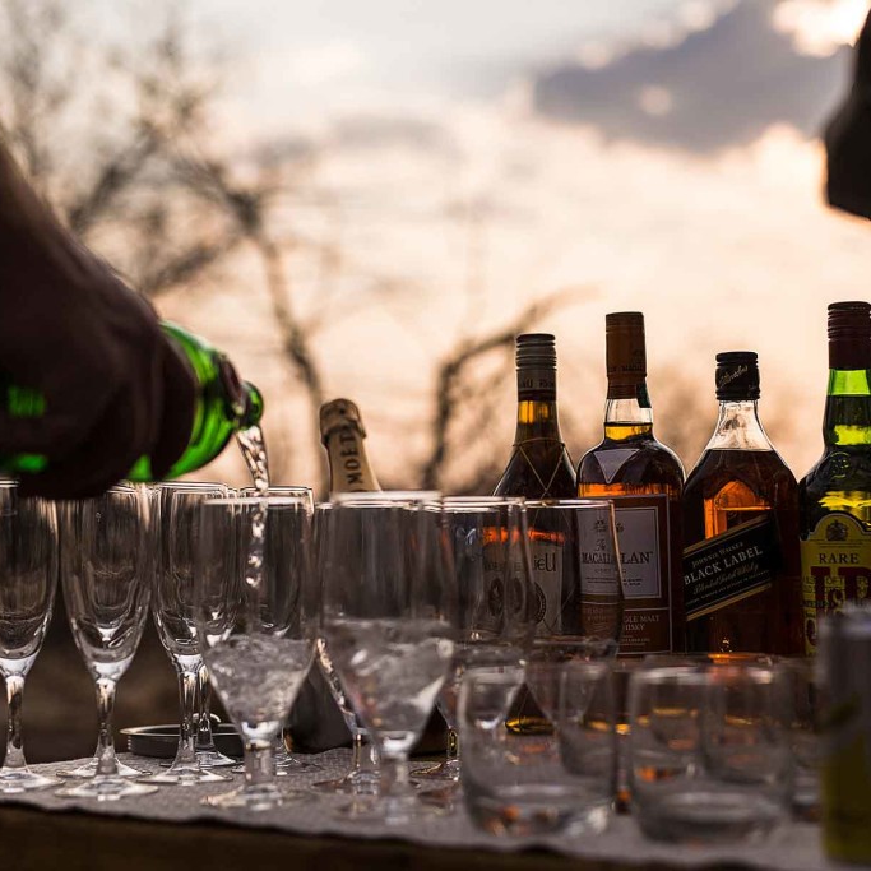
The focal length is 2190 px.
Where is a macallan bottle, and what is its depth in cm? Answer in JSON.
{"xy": [639, 495], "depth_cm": 165.9}
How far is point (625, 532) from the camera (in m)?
1.628
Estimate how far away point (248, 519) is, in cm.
146.5
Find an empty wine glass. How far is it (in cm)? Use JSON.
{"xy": [389, 631], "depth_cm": 135.3}
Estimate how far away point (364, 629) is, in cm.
135.3
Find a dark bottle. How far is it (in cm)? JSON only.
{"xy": [853, 487], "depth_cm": 165.6}
